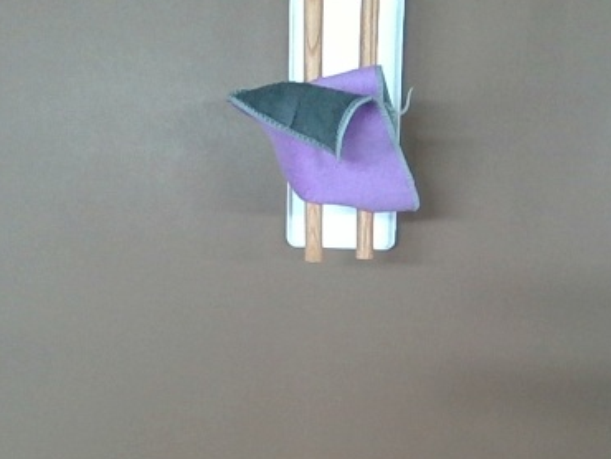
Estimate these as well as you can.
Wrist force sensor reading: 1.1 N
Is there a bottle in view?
No, there is no bottle in view.
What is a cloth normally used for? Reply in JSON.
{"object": "cloth", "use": "wiping and drying surfaces"}
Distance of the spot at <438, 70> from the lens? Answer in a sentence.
Along the camera's viewing axis, the spot at <438, 70> is 24.0 inches out.
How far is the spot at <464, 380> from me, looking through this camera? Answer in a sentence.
From the lens, the spot at <464, 380> is about 24.3 inches away.
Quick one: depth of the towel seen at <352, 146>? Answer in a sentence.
From the lens, the towel seen at <352, 146> is about 19.5 inches away.
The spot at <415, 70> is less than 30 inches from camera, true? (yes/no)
yes
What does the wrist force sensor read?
The wrist force sensor reads 1.1 N.
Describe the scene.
A purple cloth with a dark grey underside is draped over two wooden rods, with one corner folded over. The rods lie along a white tray-like object that runs out of the top of the photo. The surrounding brown surface is otherwise bare.
